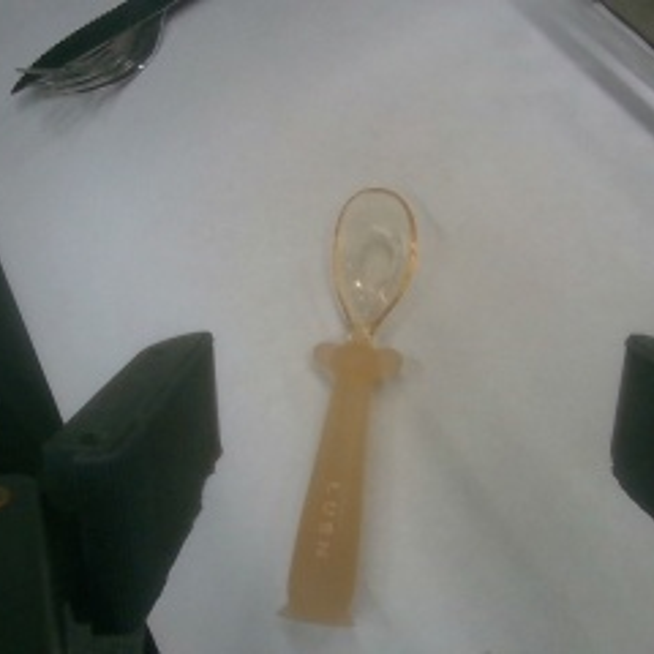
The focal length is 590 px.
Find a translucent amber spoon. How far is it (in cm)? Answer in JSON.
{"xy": [377, 238], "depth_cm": 20.5}
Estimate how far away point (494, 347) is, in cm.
18.7
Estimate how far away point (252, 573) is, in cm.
17.4
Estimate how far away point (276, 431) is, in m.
0.19
